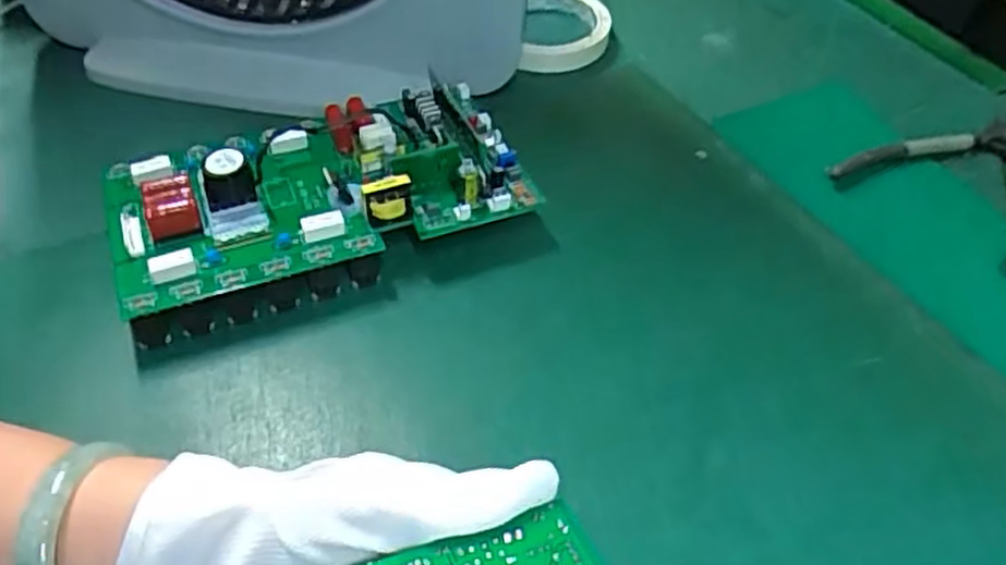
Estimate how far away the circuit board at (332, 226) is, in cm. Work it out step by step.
Edges: (113, 268), (513, 148)
Real size ≈ 24.2 cm
Apparent size = √((513 − 113)² + (268 − 148)²) = 418 px
Focal length ≈ 800 px
Distance = focal length × real size ÷ apparent size = 800 × 24.2 ÷ 418 = 46.3 cm
